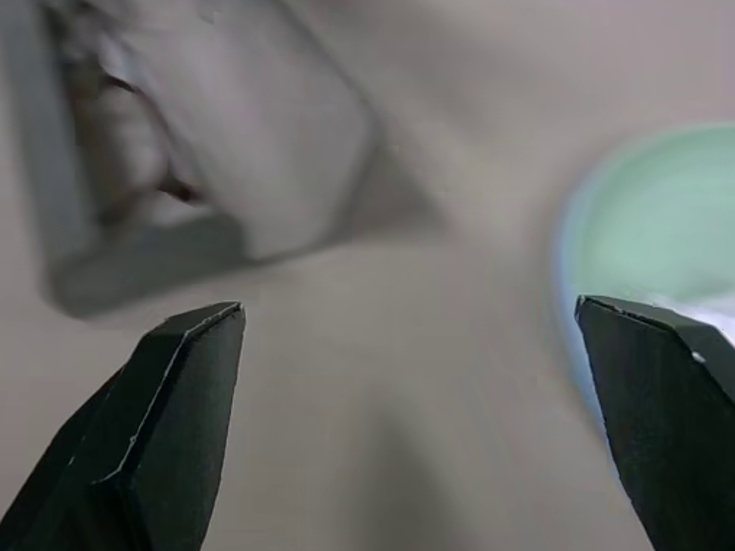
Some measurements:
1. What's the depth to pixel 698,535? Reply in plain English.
Pixel 698,535 is at a depth of 73 millimetres.
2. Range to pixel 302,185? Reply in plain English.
Pixel 302,185 is at a depth of 207 millimetres.
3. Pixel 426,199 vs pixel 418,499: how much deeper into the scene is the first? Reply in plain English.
The depth of pixel 426,199 exceeds that of pixel 418,499 by 60 millimetres.
